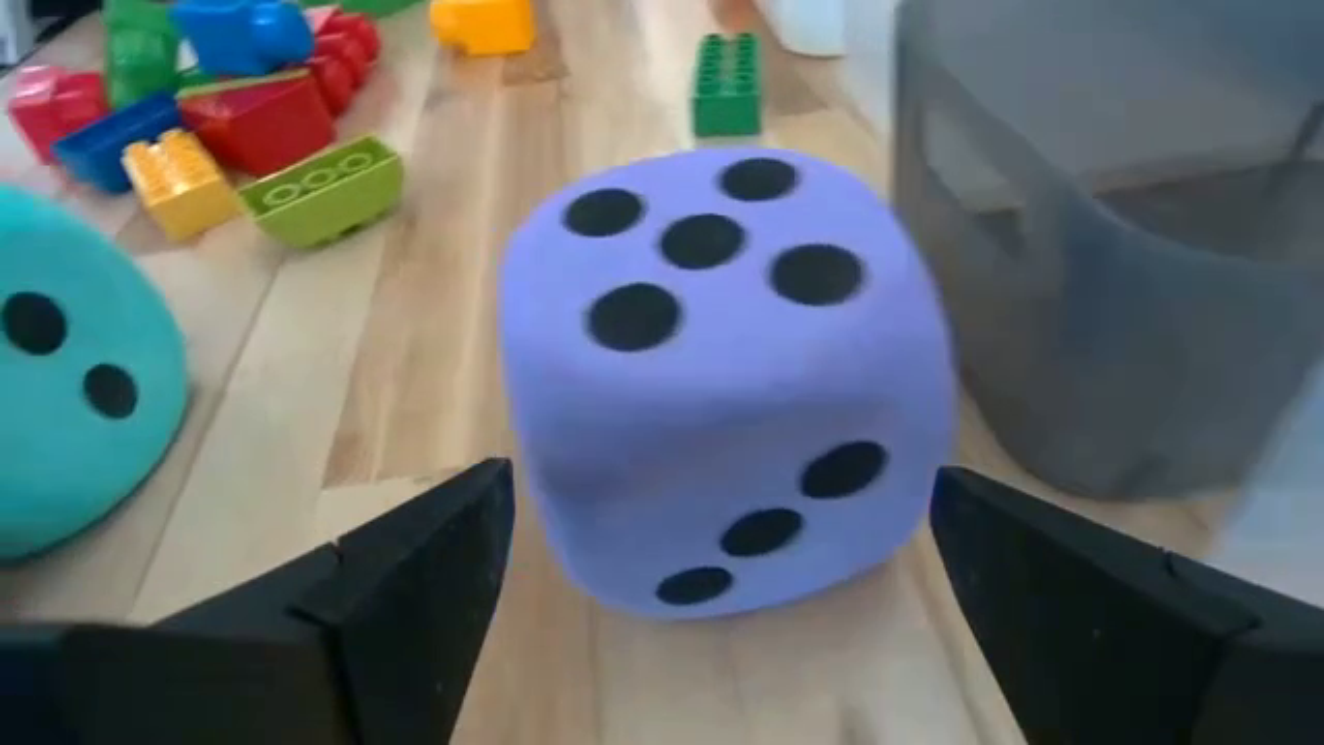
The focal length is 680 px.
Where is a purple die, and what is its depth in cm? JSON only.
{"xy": [725, 330], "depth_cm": 10.9}
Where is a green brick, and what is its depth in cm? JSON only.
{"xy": [725, 100], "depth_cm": 30.1}
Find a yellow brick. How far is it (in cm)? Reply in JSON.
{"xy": [181, 185], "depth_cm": 29.4}
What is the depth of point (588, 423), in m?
0.108
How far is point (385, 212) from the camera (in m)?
0.299
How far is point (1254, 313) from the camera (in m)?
0.119
